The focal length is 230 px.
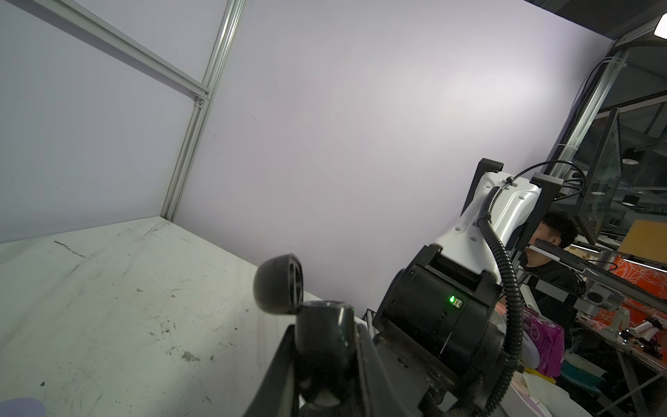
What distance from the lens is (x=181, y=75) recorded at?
0.61m

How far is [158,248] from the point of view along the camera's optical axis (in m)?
0.58

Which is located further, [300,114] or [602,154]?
[300,114]

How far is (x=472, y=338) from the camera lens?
0.17m

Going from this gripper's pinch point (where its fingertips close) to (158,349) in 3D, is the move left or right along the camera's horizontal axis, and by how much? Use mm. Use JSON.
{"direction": "left", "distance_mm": 253}

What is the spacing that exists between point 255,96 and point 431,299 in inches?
28.80

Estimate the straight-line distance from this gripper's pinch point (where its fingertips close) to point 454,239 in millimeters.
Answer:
191

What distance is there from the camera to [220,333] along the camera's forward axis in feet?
1.41

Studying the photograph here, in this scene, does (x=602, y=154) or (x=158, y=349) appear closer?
(x=158, y=349)

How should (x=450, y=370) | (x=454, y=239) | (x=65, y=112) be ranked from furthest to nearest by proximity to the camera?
(x=65, y=112) > (x=454, y=239) > (x=450, y=370)

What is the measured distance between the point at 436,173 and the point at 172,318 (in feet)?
2.34

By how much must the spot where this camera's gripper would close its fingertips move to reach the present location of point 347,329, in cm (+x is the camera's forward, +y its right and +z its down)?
(-1.8, 0.7, -1.3)

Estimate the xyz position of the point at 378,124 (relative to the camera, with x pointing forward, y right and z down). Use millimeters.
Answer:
(698, 151, -226)

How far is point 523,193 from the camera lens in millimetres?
267

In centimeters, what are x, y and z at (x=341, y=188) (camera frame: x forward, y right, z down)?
(72.8, 4.3, -5.0)

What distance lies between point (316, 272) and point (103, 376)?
0.53m

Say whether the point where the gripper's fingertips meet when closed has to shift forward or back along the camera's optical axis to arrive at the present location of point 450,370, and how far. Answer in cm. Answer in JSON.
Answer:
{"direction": "forward", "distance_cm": 8.1}

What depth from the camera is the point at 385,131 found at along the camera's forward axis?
698 millimetres

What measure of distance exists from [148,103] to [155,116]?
0.04 m

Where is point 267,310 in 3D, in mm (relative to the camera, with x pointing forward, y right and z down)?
(86, -22, 36)

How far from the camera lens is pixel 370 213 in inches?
28.61

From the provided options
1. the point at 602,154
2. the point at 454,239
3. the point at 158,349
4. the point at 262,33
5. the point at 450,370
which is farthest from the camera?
the point at 262,33

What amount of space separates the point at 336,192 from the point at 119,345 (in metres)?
0.56

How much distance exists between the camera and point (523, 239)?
1.018ft

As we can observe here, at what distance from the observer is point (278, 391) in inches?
2.53

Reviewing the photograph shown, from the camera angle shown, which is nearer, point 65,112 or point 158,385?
point 158,385

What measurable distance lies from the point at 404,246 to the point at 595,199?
44.4 cm
